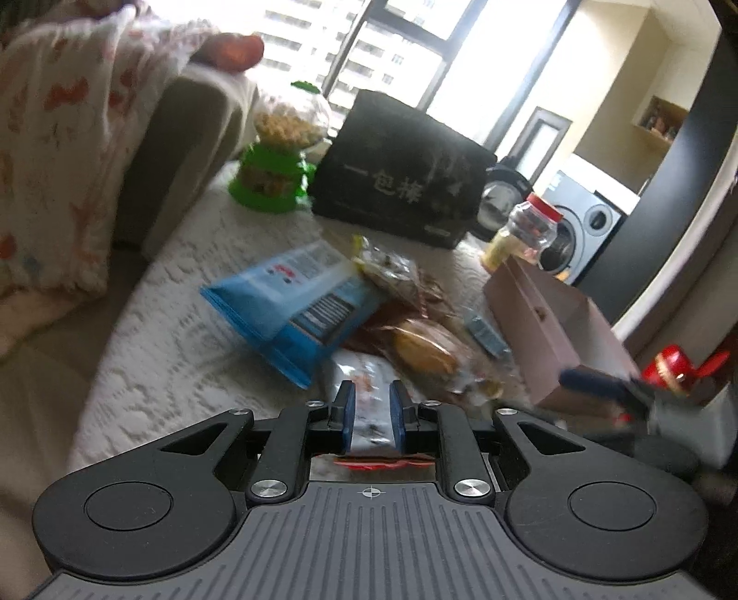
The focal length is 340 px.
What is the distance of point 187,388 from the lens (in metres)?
0.18

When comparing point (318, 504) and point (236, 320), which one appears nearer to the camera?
point (318, 504)

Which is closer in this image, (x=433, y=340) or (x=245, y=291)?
(x=245, y=291)

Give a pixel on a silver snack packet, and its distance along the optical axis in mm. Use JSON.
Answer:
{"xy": [369, 393], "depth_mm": 214}

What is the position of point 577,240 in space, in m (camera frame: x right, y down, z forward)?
(1.157, -0.352, 1.647)

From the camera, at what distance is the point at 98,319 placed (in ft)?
0.82

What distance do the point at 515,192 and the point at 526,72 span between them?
4.035 feet

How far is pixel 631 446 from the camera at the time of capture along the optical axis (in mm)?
132

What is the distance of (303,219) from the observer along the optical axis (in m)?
0.39

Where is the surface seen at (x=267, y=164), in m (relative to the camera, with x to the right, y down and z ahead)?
(-0.110, -0.151, 0.341)

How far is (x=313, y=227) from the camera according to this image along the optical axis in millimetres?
384

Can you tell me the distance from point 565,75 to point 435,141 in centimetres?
247.5

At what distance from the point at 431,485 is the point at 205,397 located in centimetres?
16.3

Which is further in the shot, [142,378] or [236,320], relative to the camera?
[236,320]

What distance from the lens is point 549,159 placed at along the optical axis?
1.98 m

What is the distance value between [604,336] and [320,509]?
538 millimetres

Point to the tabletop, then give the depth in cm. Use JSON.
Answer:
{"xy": [152, 369], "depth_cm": 17.5}

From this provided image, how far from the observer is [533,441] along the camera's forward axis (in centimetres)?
8.1

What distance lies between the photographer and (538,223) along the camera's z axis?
0.47 metres
